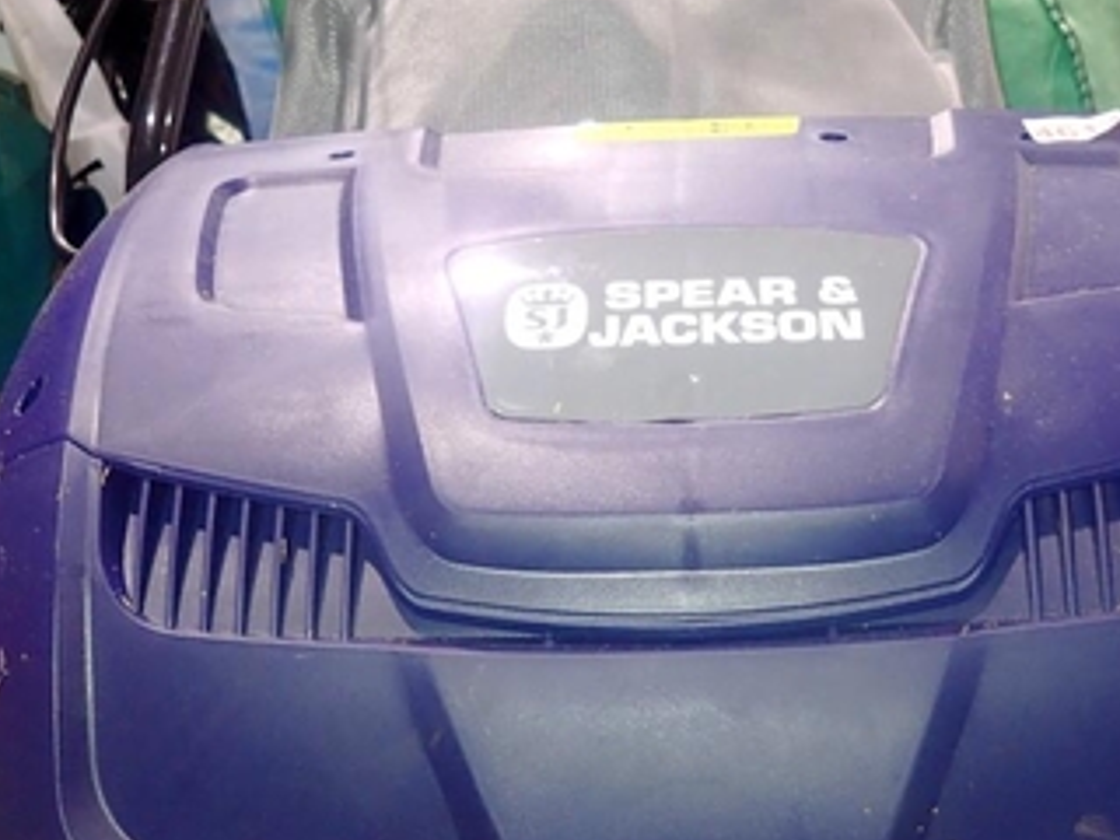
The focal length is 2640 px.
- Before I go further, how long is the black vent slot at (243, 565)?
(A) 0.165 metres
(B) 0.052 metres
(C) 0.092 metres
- C
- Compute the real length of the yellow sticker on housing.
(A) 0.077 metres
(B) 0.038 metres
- A
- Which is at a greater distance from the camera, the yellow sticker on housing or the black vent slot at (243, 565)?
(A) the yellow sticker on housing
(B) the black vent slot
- A
